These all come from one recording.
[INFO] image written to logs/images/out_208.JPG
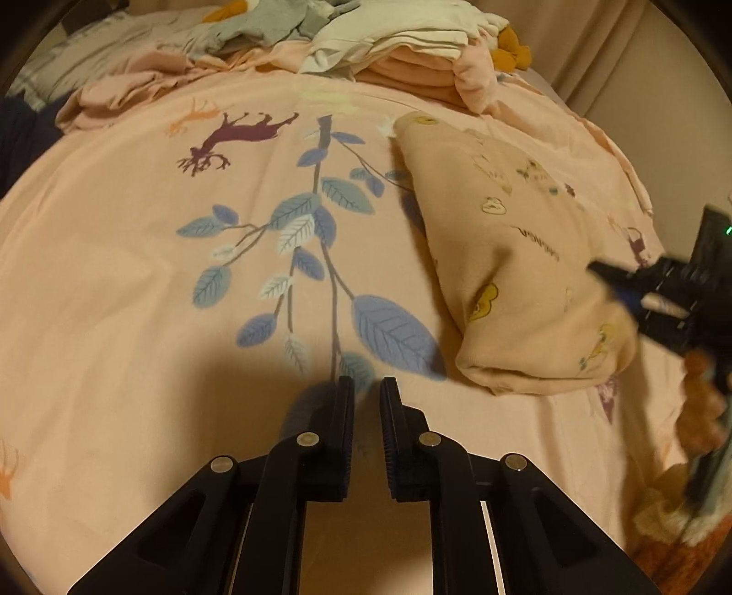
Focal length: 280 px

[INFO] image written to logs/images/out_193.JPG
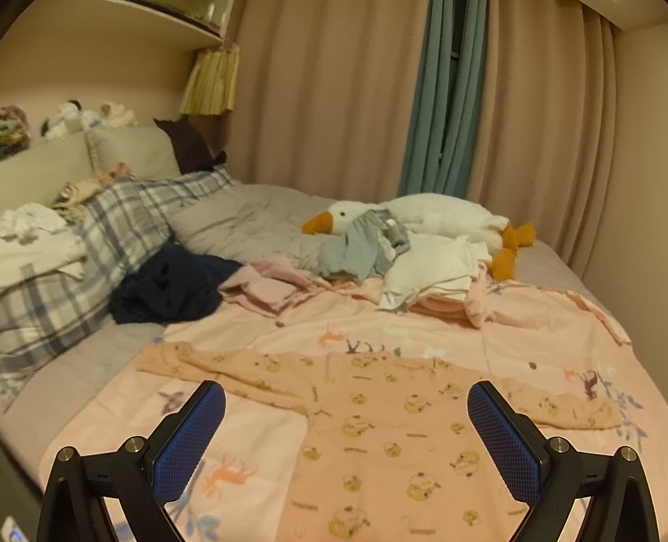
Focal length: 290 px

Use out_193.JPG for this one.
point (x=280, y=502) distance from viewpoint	26.6 centimetres
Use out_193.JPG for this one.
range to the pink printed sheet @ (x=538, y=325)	67.9 centimetres
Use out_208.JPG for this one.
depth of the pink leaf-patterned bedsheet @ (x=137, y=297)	11.5 centimetres
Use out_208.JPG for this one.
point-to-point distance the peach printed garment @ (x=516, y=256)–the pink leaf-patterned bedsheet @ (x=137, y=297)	19.8 centimetres
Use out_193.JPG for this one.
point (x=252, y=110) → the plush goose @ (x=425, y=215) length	116.9 centimetres
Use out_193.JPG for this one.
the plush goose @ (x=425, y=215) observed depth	99.9 centimetres
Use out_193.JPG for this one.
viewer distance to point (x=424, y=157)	136.0 centimetres
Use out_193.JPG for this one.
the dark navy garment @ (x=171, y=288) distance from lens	55.0 centimetres
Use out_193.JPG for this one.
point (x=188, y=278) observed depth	57.8 centimetres
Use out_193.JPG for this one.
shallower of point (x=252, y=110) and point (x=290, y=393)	point (x=290, y=393)
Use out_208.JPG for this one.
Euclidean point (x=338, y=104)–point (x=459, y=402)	31.8 centimetres
